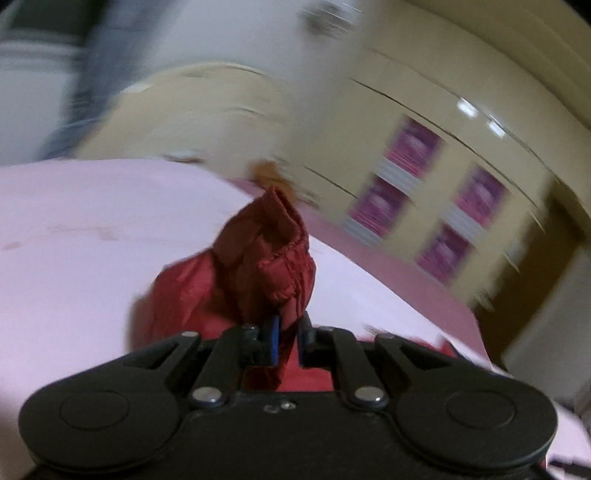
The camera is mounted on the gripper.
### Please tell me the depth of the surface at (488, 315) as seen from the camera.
~2.617 metres

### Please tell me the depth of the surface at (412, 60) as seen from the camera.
~1.856 metres

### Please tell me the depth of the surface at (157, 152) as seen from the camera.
~0.933 metres

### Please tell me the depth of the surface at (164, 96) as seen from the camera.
~0.783 metres

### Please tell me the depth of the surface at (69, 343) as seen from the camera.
~0.158 metres

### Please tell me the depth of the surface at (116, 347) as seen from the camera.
~0.186 metres

